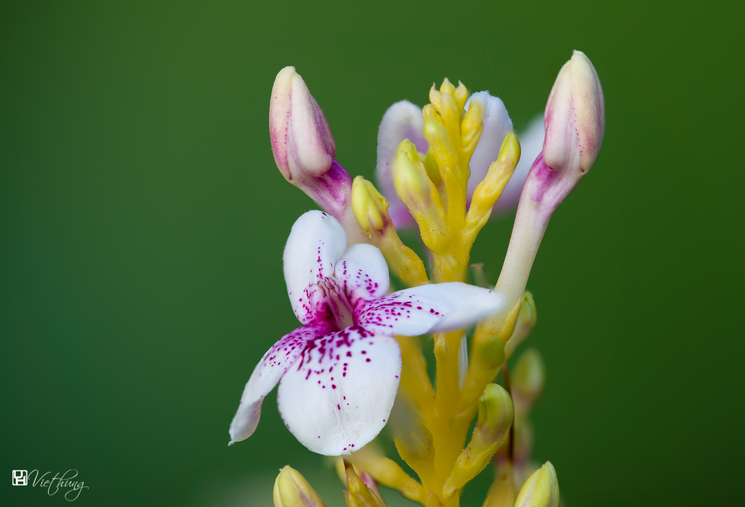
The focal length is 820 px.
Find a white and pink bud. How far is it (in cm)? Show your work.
Position in the image: (554, 169)
Edge pixels: (495, 328), (591, 64)
Size in pixels = sqrt((591 - 495)**2 + (328 - 64)**2) = 281 px
Real size ~ 2.7 cm
Distance = focal length * real size / size in pixels = 820 * 2.7 / 281 = 7.9 cm
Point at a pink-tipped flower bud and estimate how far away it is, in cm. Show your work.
Position in the image: (309, 150)
Edge pixels: (276, 77), (352, 244)
Size in pixels = sqrt((352 - 276)**2 + (244 - 77)**2) = 183 px
Real size ~ 1.8 cm
Distance = focal length * real size / size in pixels = 820 * 1.8 / 183 = 8.1 cm
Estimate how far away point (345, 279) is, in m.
0.07
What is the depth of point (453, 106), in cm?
8.2
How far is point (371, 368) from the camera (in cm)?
6.6
